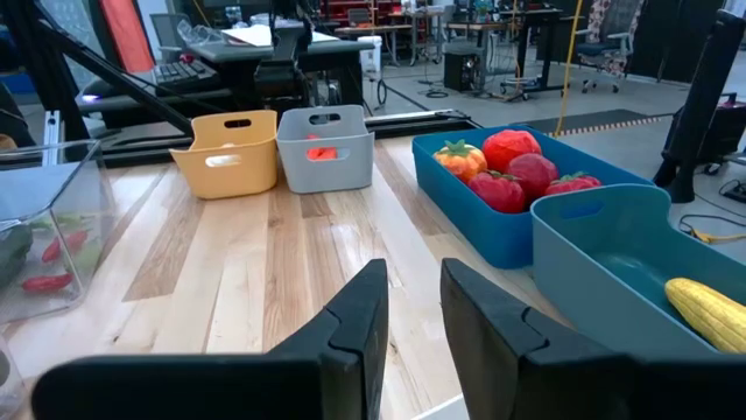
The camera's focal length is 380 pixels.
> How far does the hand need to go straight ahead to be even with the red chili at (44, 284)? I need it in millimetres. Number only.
198
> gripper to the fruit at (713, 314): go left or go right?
right
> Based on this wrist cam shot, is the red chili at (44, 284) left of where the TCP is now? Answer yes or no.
Yes.
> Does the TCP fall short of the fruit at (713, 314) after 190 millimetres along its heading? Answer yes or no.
No.
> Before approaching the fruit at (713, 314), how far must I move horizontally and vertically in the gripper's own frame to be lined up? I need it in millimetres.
right by 231 / down by 107
